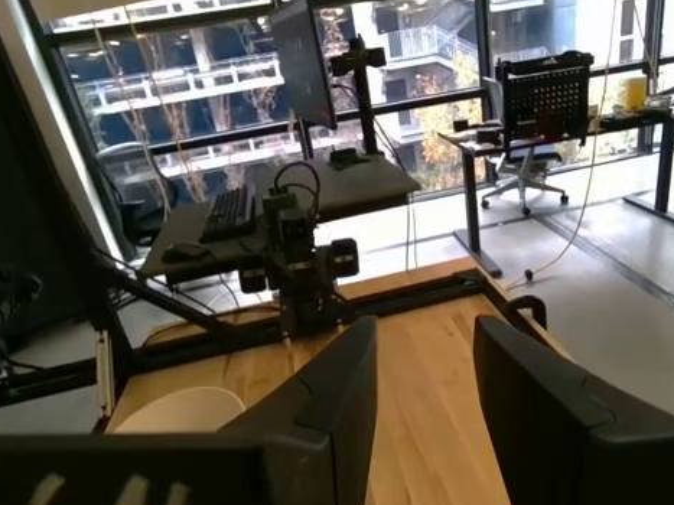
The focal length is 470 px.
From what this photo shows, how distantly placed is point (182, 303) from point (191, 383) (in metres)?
0.155

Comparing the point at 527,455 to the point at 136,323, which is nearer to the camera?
the point at 527,455

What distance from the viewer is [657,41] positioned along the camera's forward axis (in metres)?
3.992

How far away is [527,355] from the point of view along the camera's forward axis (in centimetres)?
7.9

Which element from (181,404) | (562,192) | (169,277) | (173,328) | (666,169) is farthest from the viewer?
(562,192)

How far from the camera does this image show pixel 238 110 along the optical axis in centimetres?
386.1

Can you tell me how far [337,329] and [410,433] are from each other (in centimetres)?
32.9

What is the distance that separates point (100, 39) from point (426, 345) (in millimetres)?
3802

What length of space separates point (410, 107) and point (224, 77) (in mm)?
1533

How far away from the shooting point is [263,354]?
0.930m

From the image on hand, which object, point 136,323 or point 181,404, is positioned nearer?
point 181,404

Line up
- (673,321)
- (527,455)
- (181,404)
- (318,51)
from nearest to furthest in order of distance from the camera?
(527,455)
(181,404)
(318,51)
(673,321)

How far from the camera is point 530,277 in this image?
105.92 inches

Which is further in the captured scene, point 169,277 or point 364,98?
point 364,98

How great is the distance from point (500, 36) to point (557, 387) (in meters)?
4.447

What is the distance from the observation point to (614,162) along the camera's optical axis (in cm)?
419.1

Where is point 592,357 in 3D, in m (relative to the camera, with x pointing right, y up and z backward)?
(1.124, -0.461, -1.950)

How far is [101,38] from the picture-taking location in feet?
11.950

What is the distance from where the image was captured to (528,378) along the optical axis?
0.234ft

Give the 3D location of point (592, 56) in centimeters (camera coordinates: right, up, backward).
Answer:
(130.6, 100.3, -227.2)

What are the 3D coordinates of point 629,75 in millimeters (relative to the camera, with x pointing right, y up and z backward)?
(2727, 1652, -4098)

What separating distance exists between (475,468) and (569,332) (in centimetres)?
182.4

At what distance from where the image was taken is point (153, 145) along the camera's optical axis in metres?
3.923
